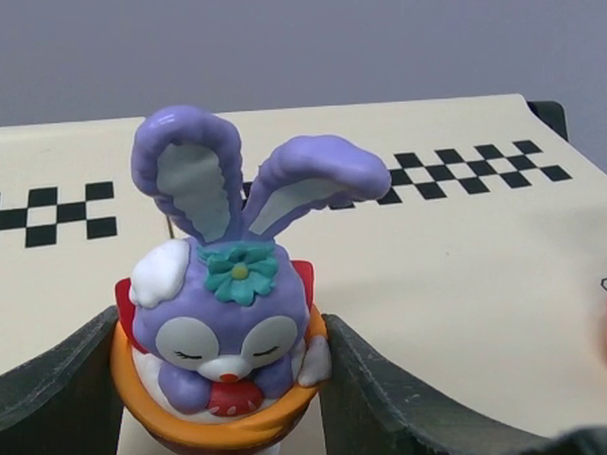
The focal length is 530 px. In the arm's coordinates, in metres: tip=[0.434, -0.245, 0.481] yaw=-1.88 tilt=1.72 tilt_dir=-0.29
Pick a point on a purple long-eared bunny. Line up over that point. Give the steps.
Purple long-eared bunny: pixel (221, 314)
Where the gripper would land: (221, 390)
Gap right in the image: about -0.002 m
Gap up in the image: about -0.026 m, after correcting for the viewing angle (in raw pixels, the point is above the landing spot)
Image right, in the arm's axes = (cos(yaw), sin(yaw)) = (cos(-1.88), sin(-1.88)) = (-0.304, -0.953)
Image up, in the arm's axes = (-sin(yaw), cos(yaw)) = (0.953, -0.304)
Move = gap right * image right + gap up * image up = -0.002 * (-0.304, -0.953) + (-0.026) * (0.953, -0.304) = (-0.024, 0.010) m
New position = tip + move = (0.434, -0.245) + (-0.024, 0.010) = (0.410, -0.235) m
Length of the move = sqrt((-0.024)^2 + 0.010^2) = 0.026 m
Lined up before moving (within 0.02 m)? 0.026 >= 0.02, so no
